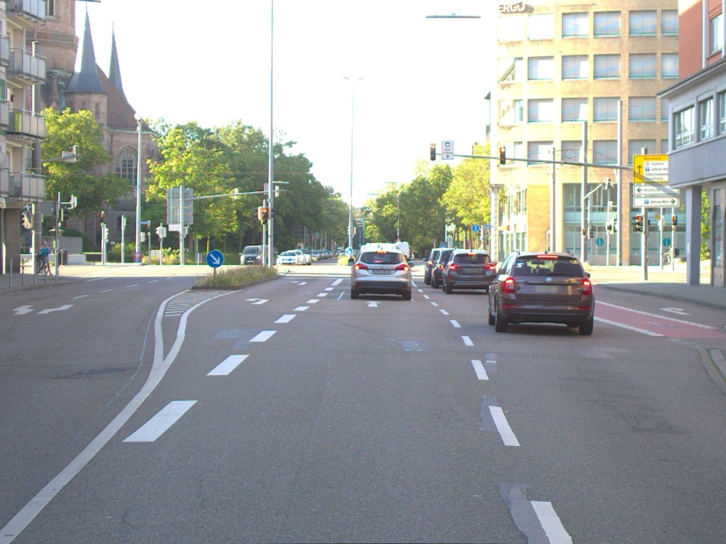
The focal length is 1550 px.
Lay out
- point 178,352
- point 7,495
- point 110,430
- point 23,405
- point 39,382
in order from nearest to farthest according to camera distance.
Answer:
point 7,495 < point 110,430 < point 23,405 < point 39,382 < point 178,352

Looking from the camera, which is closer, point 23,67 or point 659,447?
point 659,447

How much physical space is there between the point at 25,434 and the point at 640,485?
5.29m

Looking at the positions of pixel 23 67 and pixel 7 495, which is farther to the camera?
pixel 23 67

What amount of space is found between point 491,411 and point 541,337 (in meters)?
11.6

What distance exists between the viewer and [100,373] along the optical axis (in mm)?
18580

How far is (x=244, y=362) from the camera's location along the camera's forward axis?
64.8ft

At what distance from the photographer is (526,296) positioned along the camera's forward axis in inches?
1045

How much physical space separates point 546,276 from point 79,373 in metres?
10.3

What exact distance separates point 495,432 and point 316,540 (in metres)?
5.16

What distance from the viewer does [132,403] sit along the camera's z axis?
15065 mm

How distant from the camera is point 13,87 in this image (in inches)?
2762

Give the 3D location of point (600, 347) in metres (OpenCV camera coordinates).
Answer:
(3.67, 1.16, 23.99)

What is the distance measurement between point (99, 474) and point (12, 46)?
57762 millimetres

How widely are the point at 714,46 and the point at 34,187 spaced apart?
32.9 metres

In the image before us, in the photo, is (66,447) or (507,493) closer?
(507,493)

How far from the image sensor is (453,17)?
45077mm

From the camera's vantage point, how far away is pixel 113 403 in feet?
50.2

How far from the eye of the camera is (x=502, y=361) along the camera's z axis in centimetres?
2057

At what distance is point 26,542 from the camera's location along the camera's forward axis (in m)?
8.26

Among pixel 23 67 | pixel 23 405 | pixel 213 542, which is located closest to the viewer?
pixel 213 542

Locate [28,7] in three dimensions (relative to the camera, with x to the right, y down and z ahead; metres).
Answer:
(-15.26, -11.98, 71.00)

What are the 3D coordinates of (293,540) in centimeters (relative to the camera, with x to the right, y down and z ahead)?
(-36, 141, 818)
